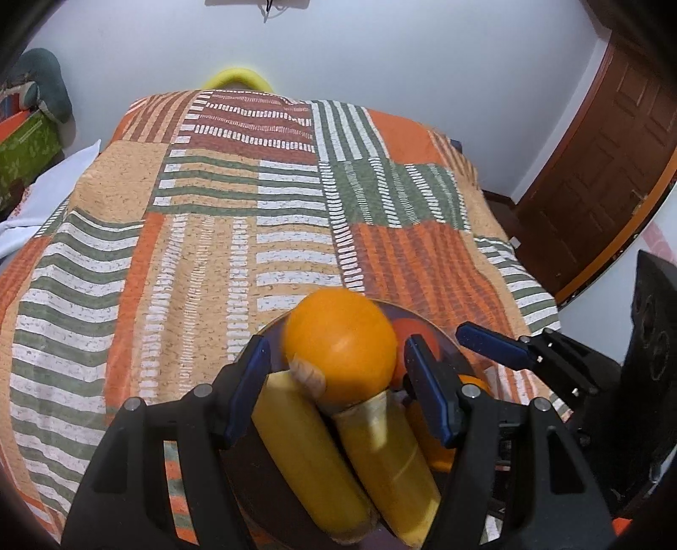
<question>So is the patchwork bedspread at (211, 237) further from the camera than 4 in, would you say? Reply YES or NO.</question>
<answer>YES</answer>
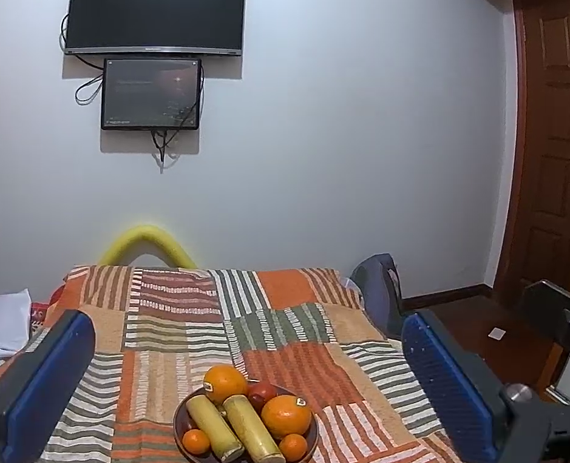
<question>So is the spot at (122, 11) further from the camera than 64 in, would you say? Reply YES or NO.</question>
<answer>NO</answer>
